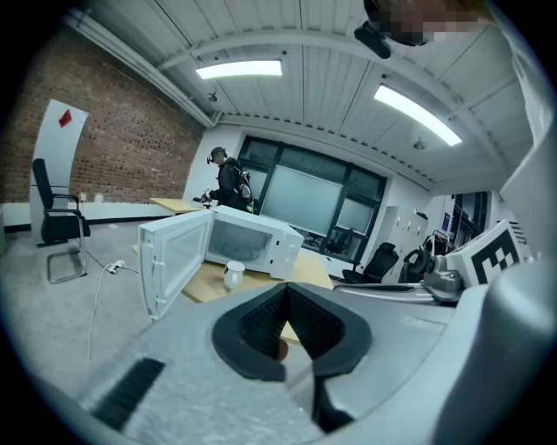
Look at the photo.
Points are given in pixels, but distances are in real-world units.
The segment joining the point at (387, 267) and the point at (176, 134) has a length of 465.5 centimeters.
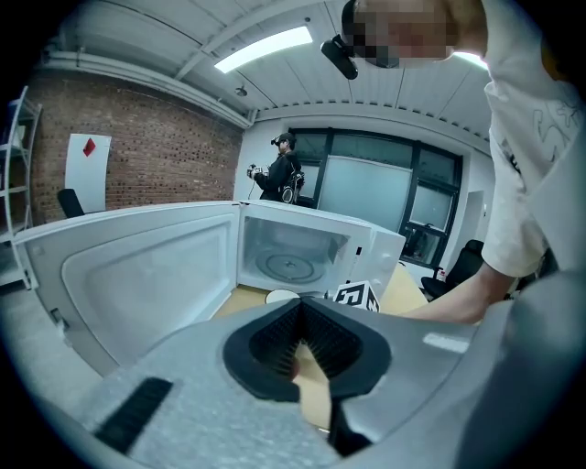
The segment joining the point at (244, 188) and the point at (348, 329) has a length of 343.0 centimeters.
